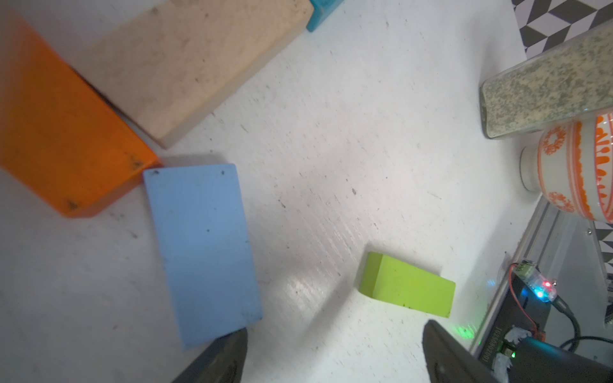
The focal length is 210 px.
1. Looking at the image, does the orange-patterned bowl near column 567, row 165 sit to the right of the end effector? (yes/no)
Yes.
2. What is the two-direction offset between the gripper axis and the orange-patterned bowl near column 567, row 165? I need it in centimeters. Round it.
It's 22 cm right and 3 cm up.
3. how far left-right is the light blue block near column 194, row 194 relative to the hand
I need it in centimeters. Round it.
Roughly 5 cm left.
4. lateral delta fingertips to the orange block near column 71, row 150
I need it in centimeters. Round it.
It's 7 cm left.
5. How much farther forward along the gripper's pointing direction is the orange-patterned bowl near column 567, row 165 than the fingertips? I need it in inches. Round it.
Still 5 in.
